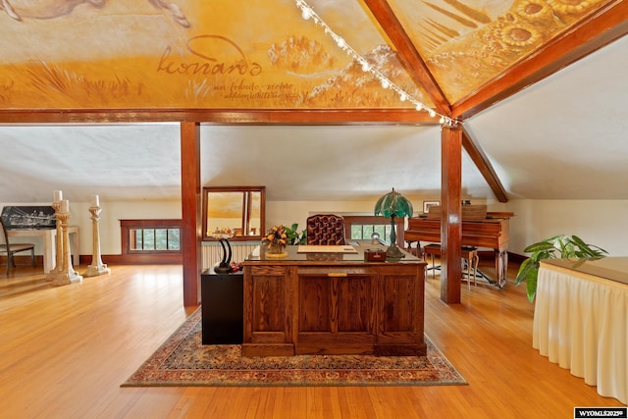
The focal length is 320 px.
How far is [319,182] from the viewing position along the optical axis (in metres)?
6.07

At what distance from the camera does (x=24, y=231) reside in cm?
572

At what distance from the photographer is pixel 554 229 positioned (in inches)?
217

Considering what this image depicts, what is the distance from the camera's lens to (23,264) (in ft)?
21.7

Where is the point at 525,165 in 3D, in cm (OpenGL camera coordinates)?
(316, 66, -480)

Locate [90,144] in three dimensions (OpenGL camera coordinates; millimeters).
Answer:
(-3502, 1016, -5043)

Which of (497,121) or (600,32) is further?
(497,121)

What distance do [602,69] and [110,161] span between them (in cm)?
644

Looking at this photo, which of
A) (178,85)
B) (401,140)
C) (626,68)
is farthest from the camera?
(401,140)

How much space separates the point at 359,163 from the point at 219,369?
3.96 meters

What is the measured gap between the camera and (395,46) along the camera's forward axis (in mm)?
3355

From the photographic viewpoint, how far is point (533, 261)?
3463 millimetres

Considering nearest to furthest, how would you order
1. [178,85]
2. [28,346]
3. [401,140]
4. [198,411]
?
1. [198,411]
2. [28,346]
3. [178,85]
4. [401,140]

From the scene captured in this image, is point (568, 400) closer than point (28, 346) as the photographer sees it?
Yes

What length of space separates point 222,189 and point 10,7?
3555 millimetres

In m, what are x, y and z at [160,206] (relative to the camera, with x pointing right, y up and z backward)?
(-3.22, 0.06, -6.73)

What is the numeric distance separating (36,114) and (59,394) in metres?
3.53

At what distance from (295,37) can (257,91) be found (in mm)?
815

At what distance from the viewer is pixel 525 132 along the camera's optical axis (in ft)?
13.1

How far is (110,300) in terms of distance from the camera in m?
4.39

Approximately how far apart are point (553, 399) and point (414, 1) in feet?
10.6

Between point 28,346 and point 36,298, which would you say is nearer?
point 28,346

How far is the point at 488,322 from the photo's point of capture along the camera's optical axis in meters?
3.59
